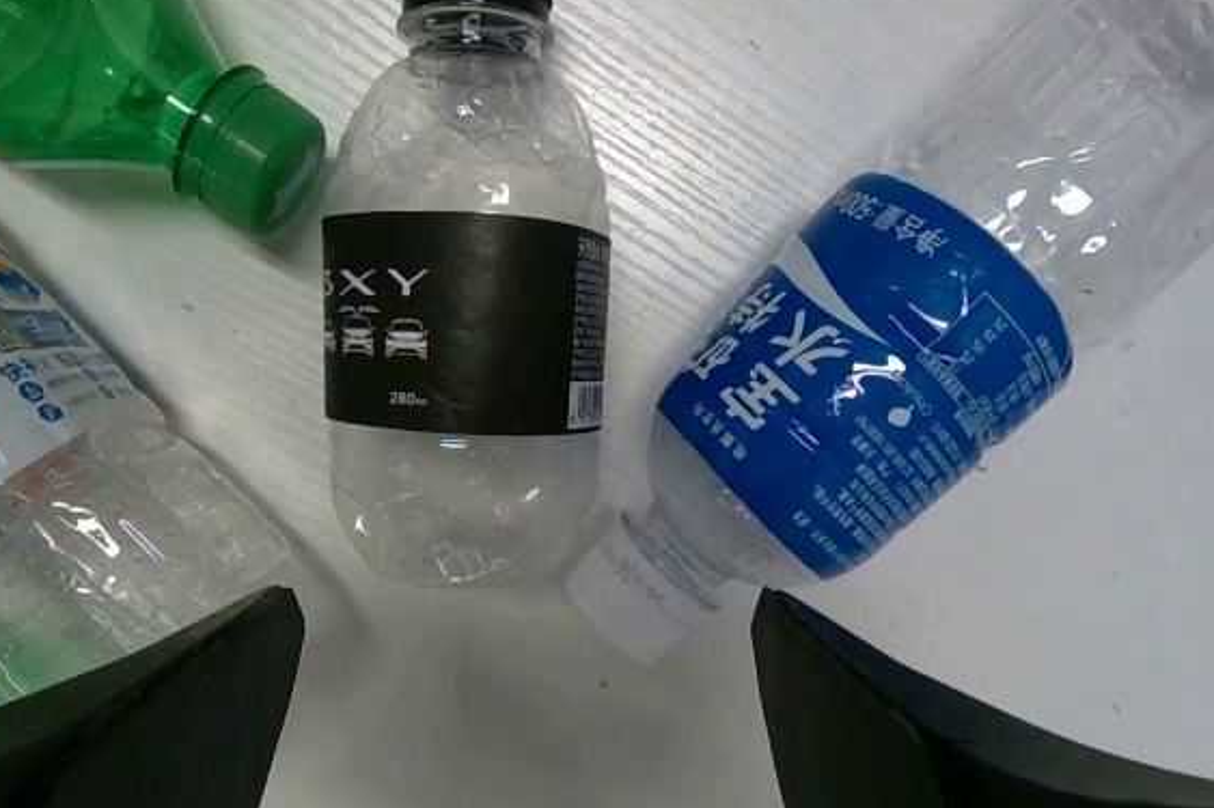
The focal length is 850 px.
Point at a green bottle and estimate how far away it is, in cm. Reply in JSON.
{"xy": [108, 95], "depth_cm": 17.0}
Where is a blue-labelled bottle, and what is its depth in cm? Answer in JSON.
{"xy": [885, 373], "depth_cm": 16.4}
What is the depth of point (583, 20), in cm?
20.6
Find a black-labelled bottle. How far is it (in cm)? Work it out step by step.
Location: (464, 330)
Edge pixels: (322, 286), (609, 286)
Apparent span = 609 − 322 = 287 px
Physical span ≈ 6.0 cm
Depth = focal length × physical span ÷ apparent span = 850 × 6.0 ÷ 287 = 17.8 cm
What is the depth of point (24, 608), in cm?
18.1
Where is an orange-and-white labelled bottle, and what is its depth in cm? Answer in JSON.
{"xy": [1, 481], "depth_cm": 16.9}
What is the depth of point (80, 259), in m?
0.219
